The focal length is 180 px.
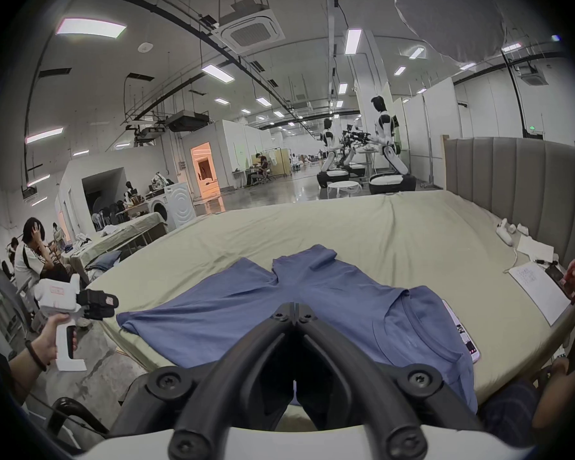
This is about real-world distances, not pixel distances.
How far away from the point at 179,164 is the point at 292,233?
8.489 metres

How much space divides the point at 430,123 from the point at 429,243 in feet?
10.775

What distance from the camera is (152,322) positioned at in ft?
1.090

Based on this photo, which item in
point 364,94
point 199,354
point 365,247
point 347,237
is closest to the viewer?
point 199,354

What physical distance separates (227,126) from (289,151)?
117.35 inches

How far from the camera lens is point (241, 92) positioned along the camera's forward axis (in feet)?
23.136

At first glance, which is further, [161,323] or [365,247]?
[365,247]

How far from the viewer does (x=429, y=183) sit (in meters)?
2.732

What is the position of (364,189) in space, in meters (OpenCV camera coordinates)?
(1.496, -0.786, 3.306)

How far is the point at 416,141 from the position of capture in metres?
2.880

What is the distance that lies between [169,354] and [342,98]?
31.023ft

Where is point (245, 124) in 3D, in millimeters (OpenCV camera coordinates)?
(-2085, -5120, 7816)

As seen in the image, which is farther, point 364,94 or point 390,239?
point 364,94

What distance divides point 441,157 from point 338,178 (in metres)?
2.176

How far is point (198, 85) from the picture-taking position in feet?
18.959

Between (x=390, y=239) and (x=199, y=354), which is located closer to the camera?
(x=199, y=354)

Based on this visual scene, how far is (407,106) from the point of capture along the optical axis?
9.106ft

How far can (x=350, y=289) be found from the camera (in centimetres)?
35.1

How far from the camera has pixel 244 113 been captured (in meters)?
7.681

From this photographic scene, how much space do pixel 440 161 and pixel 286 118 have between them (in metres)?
7.288

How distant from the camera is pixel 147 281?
54.0 centimetres

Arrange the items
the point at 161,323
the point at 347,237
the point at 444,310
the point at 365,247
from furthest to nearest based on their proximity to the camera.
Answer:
1. the point at 347,237
2. the point at 365,247
3. the point at 161,323
4. the point at 444,310

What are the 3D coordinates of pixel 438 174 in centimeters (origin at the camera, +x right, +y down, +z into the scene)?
(263.2, -96.8, 237.6)
